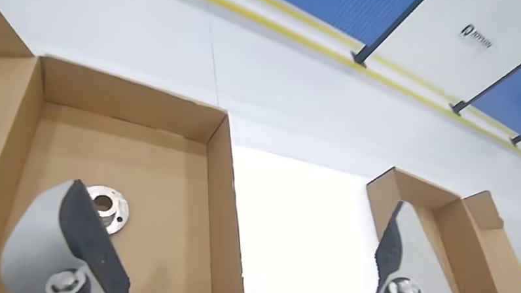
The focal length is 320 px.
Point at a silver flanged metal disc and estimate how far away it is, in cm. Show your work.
Pixel: (111, 205)
Edge pixels: (101, 186), (122, 227)
Span in the image = √((122 - 101)² + (227 - 186)²) = 46 px
Actual span ≈ 5.1 cm
Depth = focal length × actual span / span in the image = 320 × 5.1 / 46 = 35.5 cm
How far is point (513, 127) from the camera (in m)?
3.363
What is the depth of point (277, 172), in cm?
51.9
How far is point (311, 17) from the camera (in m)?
2.122
